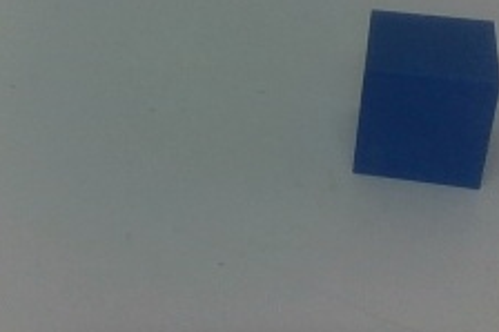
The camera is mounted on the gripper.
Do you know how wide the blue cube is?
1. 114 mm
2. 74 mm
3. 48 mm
3

